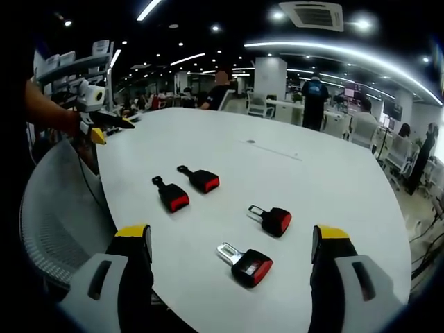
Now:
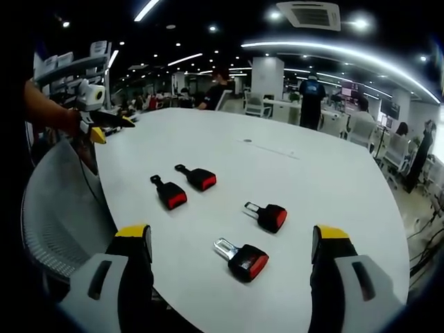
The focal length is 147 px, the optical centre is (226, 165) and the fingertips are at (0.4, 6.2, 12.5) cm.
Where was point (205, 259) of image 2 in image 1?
[207, 263]
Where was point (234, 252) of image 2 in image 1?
[238, 257]
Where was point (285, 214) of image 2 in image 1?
[289, 218]
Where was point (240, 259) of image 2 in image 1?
[244, 265]
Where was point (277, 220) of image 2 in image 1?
[282, 224]
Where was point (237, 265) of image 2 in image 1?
[241, 271]
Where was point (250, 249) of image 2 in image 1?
[254, 254]
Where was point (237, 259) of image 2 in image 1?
[241, 264]
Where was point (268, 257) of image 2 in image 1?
[273, 262]
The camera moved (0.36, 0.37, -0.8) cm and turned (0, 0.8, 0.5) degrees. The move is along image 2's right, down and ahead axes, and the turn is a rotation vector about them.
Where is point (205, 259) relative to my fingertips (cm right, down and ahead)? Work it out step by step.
In image 1: (207, 263)
Lens distortion: too large to triangulate
Depth by eye ≈ 20.0 cm
Right of the camera ≈ -3.4 cm
Down from the camera ≈ 15.4 cm
Offset = (right, down, depth) - fingertips = (-3.4, 15.4, 20.0) - (0.4, 6.2, 12.5) = (-3.8, 9.2, 7.5) cm
Would the fingertips close on that exact spot? no
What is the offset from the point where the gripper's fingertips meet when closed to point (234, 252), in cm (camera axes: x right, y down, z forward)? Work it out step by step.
In image 1: (238, 257)
Lens distortion: too large to triangulate
Depth by eye ≈ 21.3 cm
Right of the camera ≈ 1.5 cm
Down from the camera ≈ 14.7 cm
Offset = (right, down, depth) - fingertips = (1.5, 14.7, 21.3) - (0.4, 6.2, 12.5) = (1.1, 8.5, 8.8) cm
Would the fingertips close on that exact spot? no
